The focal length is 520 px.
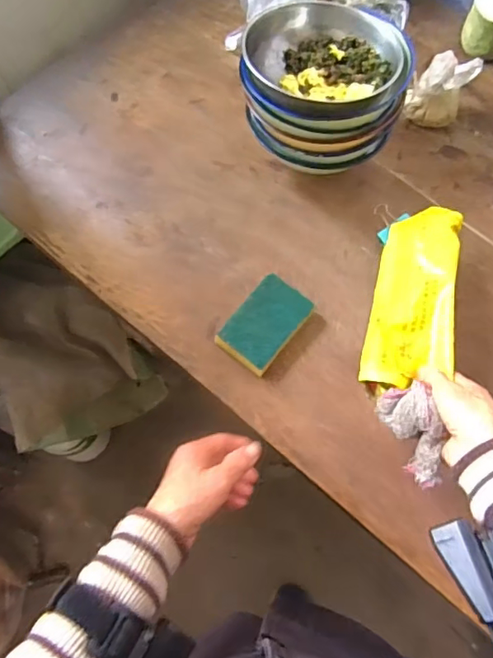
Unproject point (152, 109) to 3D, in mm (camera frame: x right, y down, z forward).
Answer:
(-128, -301, 712)

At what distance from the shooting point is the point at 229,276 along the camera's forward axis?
2.046 feet

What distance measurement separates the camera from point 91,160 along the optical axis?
0.691 meters

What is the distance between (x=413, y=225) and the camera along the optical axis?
556mm

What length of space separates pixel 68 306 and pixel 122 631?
746 millimetres

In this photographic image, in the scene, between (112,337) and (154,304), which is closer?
(154,304)

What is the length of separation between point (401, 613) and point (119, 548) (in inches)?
32.18

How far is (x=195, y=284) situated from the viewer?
624mm

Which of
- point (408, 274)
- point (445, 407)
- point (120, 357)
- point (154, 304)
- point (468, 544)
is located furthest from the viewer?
point (120, 357)

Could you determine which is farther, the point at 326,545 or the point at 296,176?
the point at 326,545

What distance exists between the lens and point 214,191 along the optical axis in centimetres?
66.5

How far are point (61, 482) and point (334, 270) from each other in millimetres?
832

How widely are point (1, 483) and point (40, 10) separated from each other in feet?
3.123

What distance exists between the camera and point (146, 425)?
45.48 inches

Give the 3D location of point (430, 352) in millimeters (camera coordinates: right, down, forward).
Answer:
(175, 22, 495)

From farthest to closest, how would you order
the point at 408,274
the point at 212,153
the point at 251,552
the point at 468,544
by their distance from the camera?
the point at 251,552
the point at 212,153
the point at 408,274
the point at 468,544

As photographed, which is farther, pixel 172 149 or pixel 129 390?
pixel 129 390

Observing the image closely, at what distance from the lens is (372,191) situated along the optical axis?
0.661m

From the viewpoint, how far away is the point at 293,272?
625mm

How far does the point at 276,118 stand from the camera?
563 millimetres

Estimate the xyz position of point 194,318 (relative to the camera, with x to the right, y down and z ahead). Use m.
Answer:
(-0.060, -0.012, 0.603)

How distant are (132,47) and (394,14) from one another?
0.380 metres

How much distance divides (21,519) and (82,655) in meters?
0.933
